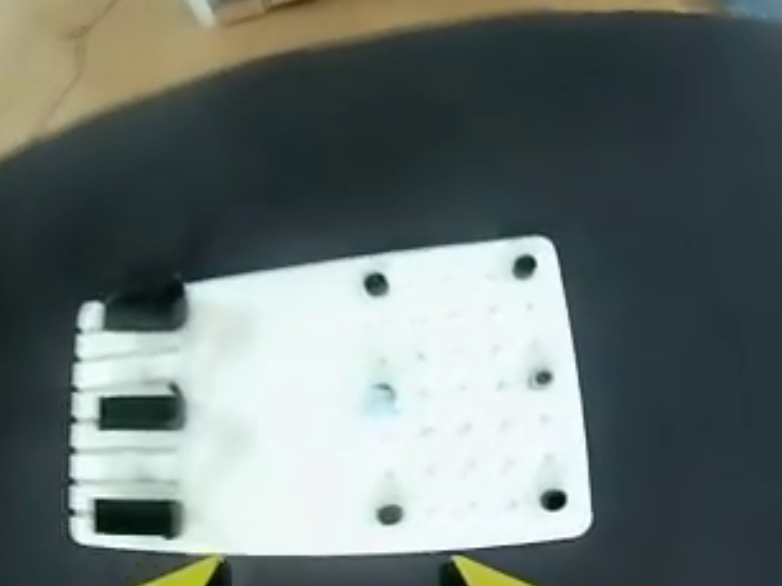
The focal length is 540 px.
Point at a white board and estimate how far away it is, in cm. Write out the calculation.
Position in the image: (347, 403)
Opposite edges: (303, 266), (336, 554)
Apparent size = √((336 − 303)² + (554 − 266)²) = 290 px
Physical size ≈ 15.8 cm
Distance = focal length × physical size / apparent size = 540 × 15.8 / 290 = 29.4 cm
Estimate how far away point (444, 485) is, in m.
0.259
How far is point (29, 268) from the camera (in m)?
0.360
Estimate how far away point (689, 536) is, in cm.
23.2
